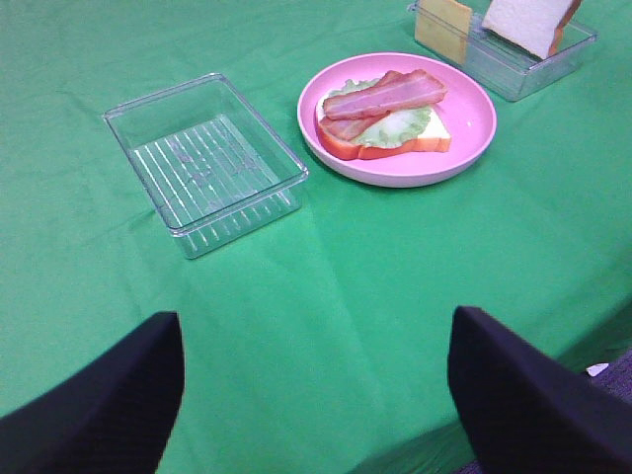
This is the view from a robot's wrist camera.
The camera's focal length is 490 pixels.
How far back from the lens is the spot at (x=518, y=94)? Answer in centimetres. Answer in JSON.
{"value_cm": 57.2}
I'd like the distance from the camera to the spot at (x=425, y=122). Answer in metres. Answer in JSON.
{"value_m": 0.511}
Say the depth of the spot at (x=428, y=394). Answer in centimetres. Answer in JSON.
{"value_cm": 35.8}
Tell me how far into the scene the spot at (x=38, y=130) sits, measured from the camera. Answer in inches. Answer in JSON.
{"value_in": 21.8}
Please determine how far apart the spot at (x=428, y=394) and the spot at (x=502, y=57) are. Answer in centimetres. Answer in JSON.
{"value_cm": 40.1}
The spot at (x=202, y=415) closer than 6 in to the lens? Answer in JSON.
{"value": false}
